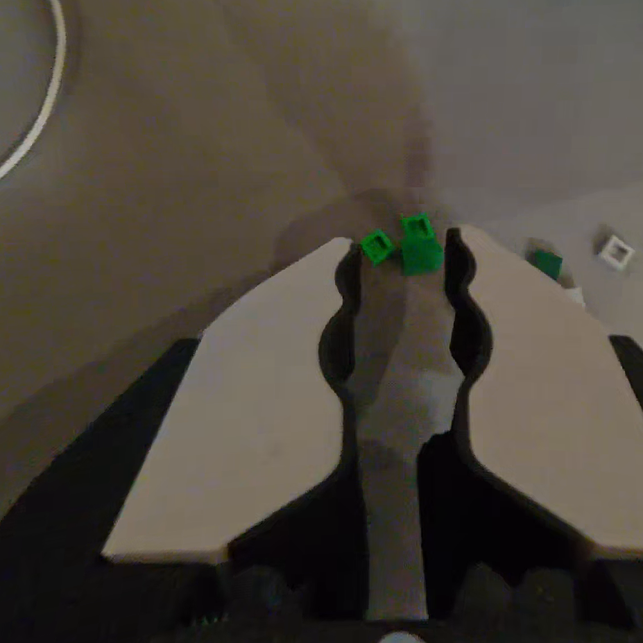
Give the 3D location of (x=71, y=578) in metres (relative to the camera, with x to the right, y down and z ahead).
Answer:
(-0.026, 0.027, 0.068)

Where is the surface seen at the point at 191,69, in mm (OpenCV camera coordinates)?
(-36, -75, 169)

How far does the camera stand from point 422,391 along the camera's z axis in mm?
152

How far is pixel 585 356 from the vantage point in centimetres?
8.4

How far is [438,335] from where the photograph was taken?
15.4cm

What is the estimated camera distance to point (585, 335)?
3.48 inches

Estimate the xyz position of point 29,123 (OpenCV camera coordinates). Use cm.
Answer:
(-7.9, -5.6, 16.8)

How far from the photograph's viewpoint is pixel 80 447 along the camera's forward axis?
0.083 meters

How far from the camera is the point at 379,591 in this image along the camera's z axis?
0.145 metres

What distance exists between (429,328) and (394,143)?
56 mm

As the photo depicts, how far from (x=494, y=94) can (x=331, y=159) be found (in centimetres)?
5.6

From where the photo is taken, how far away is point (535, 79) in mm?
163

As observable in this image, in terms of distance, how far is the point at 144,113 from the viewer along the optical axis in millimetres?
167

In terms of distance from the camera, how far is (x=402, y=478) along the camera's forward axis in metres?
0.149
